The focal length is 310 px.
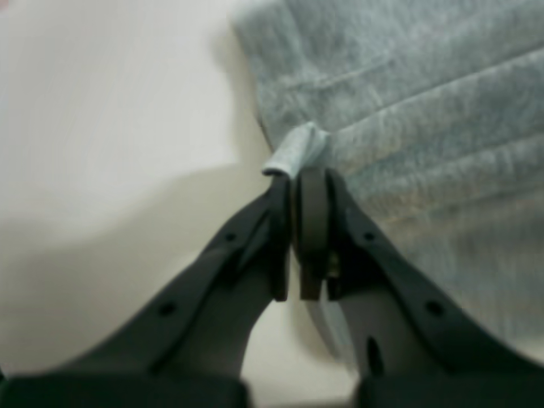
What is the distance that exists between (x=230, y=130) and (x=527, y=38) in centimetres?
15.3

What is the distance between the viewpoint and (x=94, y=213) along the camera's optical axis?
236mm

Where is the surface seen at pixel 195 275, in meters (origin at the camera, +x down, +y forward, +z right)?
(0.016, 0.072, -0.017)

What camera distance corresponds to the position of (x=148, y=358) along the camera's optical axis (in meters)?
0.053

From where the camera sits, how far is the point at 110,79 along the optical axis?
209mm

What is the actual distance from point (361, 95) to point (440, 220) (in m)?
0.073

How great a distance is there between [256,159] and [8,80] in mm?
194

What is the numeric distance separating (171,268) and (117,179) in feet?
0.234

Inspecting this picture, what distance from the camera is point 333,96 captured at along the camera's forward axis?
0.152 meters

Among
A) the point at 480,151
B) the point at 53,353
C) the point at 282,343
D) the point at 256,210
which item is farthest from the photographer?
the point at 53,353

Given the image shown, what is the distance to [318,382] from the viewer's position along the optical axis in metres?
0.204

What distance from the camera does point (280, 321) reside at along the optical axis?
204mm

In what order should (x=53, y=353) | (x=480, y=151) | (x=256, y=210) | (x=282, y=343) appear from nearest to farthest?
(x=256, y=210) < (x=480, y=151) < (x=282, y=343) < (x=53, y=353)

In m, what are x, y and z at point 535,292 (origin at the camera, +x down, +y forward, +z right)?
(0.044, 0.140, 0.132)

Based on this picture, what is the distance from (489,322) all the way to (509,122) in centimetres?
10.1

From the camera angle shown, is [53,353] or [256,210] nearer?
[256,210]

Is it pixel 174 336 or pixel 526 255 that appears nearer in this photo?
pixel 174 336

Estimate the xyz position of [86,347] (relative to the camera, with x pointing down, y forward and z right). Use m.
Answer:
(0.119, 0.271, -0.153)

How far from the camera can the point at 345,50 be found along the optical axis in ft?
0.490

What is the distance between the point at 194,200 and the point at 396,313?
0.165 meters

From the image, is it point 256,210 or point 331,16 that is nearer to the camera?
point 256,210

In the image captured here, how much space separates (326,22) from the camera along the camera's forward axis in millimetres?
150

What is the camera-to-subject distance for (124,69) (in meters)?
0.204
